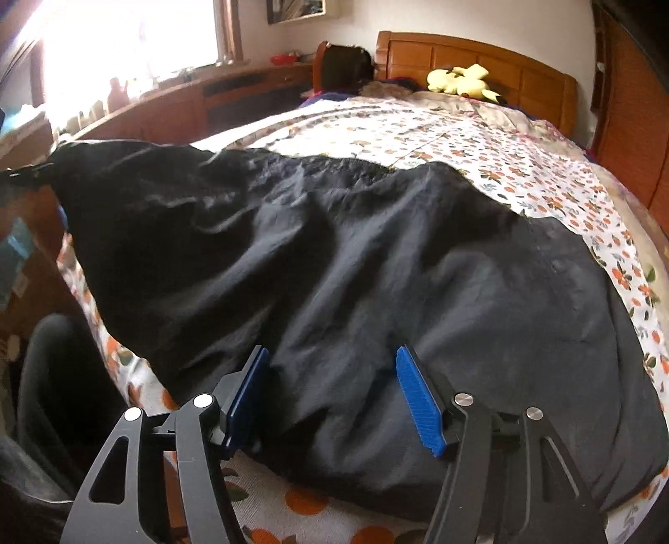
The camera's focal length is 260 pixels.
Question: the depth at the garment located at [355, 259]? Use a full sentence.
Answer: From the viewpoint of this photo, the garment located at [355, 259] is 161mm away.

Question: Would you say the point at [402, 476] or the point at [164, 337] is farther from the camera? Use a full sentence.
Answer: Of the point at [402, 476] and the point at [164, 337], the more distant from the viewpoint is the point at [164, 337].

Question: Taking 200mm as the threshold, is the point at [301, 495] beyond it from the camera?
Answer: no

